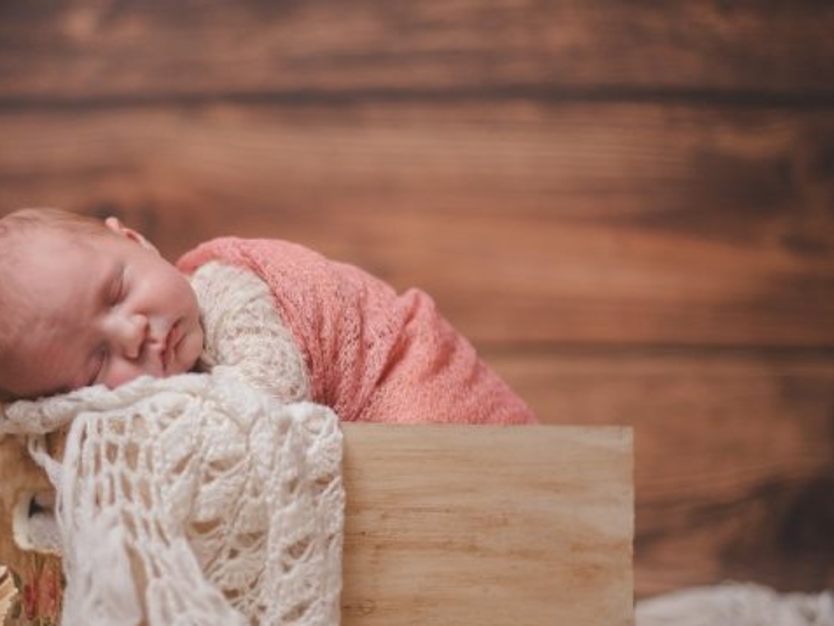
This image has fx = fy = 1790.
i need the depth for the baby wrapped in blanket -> Roughly 90 cm.
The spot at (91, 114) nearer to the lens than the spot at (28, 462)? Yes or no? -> No.
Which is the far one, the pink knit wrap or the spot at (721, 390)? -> Farther: the spot at (721, 390)
